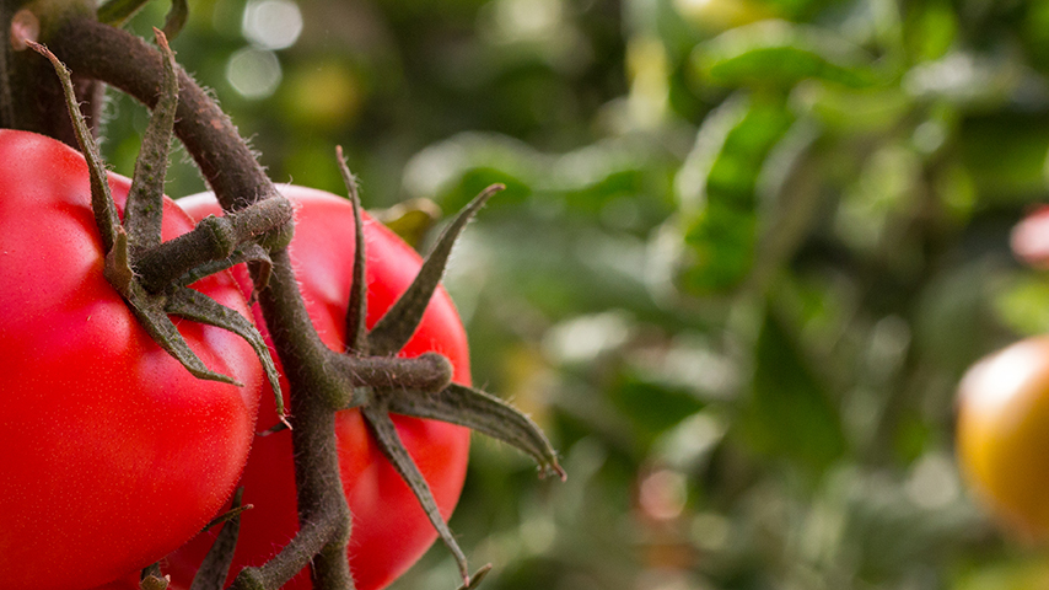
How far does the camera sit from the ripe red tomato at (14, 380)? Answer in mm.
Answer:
276 mm
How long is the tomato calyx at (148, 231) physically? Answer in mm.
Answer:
72 mm
